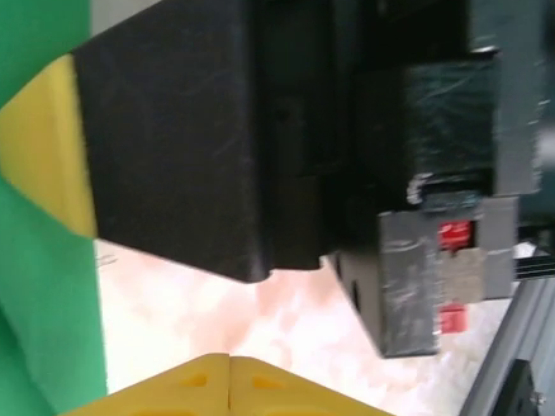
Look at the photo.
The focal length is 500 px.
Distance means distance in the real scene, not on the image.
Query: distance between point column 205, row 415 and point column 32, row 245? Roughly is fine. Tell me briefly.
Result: Just about 8 centimeters.
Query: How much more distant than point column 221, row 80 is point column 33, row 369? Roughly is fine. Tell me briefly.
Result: 4 centimeters farther.
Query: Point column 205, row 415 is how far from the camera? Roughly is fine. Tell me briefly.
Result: It's about 7 centimeters away.
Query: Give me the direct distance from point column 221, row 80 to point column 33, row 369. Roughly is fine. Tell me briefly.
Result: That's roughly 9 centimeters.
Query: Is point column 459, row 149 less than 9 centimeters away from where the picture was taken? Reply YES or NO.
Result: YES
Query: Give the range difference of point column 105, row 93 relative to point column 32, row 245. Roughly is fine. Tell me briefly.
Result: Looks like -3 centimeters.
